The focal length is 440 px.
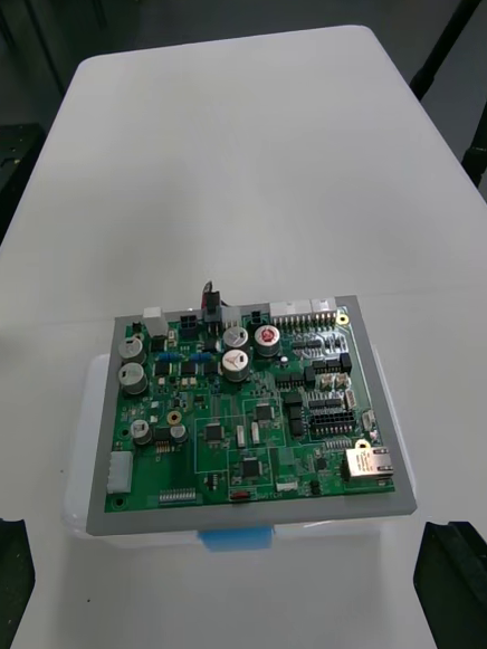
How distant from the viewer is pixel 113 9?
3.605 metres

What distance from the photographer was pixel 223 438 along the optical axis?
0.921ft

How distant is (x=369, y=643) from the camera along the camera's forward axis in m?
0.328

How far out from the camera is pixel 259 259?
1.918ft

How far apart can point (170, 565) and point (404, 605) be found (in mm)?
189

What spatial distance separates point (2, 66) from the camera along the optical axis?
2991mm

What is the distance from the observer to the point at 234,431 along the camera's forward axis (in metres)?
0.283

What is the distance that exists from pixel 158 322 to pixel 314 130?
2.000 ft

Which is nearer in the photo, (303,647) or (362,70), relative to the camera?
(303,647)

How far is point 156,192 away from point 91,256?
16.2cm

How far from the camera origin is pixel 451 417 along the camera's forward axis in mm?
432

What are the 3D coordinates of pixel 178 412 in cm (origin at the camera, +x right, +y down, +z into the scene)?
(-4.4, 5.9, 29.2)

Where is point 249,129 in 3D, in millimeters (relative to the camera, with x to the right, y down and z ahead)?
(11, -359, 801)

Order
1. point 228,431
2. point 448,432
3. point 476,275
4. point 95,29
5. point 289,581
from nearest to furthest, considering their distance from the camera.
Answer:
point 228,431 < point 289,581 < point 448,432 < point 476,275 < point 95,29

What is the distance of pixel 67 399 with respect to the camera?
468mm

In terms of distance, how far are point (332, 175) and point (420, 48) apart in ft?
8.710

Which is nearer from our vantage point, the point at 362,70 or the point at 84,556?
the point at 84,556

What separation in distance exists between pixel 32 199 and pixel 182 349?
546mm

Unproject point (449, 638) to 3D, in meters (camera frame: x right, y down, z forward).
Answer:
(0.041, 0.062, 0.088)

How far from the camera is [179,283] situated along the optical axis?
567 mm

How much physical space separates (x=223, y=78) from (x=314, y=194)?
1.505ft

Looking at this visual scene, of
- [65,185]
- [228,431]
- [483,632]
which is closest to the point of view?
[483,632]

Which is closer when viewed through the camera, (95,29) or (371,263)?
(371,263)
